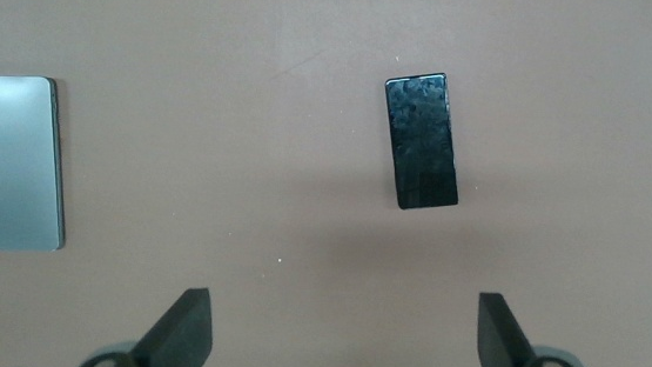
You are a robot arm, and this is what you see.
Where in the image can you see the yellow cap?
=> no yellow cap in view
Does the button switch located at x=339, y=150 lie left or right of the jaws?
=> not found
